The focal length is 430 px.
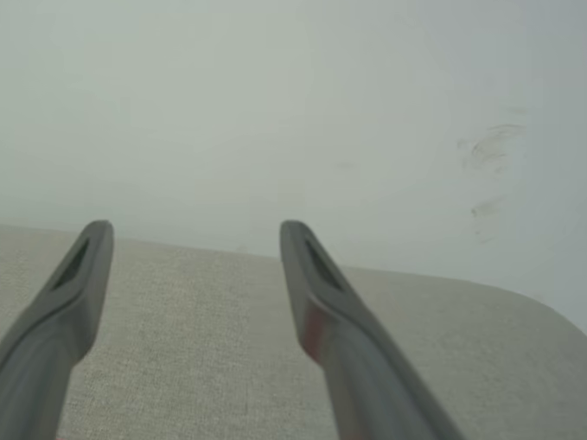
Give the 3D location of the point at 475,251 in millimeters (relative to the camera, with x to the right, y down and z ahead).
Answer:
(271, 47, 728)

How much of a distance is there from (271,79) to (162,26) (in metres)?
0.176

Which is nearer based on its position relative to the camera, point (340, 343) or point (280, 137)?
point (340, 343)

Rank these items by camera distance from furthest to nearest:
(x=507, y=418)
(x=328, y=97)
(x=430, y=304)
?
(x=328, y=97)
(x=430, y=304)
(x=507, y=418)

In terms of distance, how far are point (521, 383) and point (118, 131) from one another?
580 mm

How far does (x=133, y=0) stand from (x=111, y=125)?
186 mm

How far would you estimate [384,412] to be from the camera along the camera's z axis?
0.229ft

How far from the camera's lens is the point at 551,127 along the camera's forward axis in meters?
0.659

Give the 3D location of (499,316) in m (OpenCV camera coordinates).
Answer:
(0.196, 0.094, 0.469)

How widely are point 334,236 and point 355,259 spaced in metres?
0.053

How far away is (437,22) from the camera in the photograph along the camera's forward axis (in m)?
0.601

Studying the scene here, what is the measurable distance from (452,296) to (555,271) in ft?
1.112

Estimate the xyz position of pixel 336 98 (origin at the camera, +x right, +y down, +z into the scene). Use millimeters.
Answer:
(59, -175, 631)

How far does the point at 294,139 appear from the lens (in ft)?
2.132

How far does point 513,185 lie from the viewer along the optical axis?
2.262 ft

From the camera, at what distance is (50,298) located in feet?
0.243

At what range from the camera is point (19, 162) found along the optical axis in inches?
25.01

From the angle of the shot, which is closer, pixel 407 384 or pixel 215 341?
pixel 407 384

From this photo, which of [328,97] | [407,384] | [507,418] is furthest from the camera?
[328,97]

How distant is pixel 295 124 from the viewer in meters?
0.642

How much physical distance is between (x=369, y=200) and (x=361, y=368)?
62.5 cm

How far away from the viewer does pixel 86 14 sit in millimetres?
563

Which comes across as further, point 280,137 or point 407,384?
point 280,137
